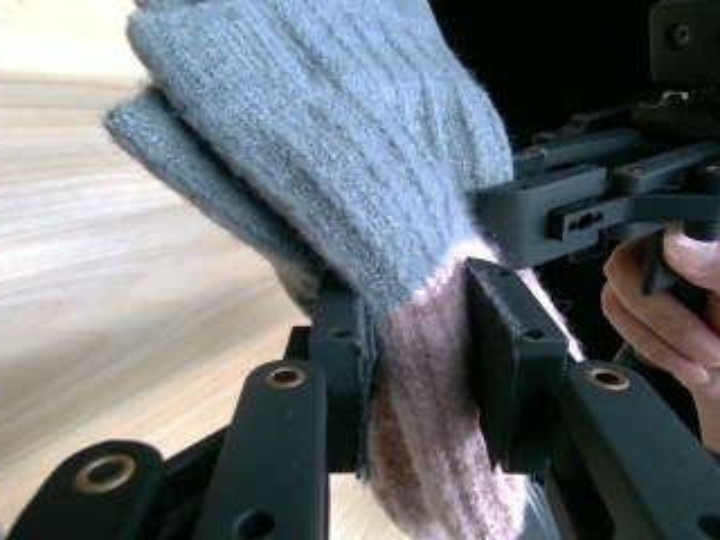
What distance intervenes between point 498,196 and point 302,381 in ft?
0.259

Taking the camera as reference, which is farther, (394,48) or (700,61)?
(700,61)

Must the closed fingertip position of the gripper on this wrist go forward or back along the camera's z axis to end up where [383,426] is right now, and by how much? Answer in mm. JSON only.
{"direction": "back", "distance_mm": 19}

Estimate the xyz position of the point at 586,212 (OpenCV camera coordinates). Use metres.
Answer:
(0.065, -0.016, 0.138)

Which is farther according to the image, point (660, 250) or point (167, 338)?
point (167, 338)

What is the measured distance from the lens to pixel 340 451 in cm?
8.2

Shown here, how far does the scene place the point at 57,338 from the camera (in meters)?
0.210

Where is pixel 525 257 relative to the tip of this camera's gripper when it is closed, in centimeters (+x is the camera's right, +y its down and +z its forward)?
(3.4, -1.1, 2.4)

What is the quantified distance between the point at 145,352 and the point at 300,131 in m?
0.180

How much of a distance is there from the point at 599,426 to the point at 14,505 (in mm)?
206

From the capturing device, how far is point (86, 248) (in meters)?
0.235

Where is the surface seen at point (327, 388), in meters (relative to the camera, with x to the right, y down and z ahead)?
(-0.005, 0.017, 0.072)

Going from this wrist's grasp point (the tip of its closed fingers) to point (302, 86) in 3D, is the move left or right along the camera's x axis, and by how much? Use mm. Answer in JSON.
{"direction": "left", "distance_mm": 24}

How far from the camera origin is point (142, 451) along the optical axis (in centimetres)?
6.1

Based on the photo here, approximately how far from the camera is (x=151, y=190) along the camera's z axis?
27.2 centimetres

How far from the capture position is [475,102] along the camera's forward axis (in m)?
0.142

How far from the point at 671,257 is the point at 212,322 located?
8.48 inches

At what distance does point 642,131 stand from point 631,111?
0.018 m

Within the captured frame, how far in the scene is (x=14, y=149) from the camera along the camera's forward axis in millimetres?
231

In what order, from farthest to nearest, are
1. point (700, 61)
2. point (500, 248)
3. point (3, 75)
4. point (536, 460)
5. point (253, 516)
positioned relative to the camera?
point (3, 75) > point (700, 61) > point (500, 248) > point (536, 460) > point (253, 516)

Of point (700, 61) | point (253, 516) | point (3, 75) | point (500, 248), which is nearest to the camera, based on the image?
point (253, 516)

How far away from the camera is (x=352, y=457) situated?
0.083m

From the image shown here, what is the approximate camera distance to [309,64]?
10.0 cm

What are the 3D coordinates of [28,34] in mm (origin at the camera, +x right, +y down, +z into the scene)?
(-175, -124, 260)

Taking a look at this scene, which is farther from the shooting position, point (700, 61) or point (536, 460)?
point (700, 61)

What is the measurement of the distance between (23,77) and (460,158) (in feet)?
0.782

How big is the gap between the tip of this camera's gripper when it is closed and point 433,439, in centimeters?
3.3
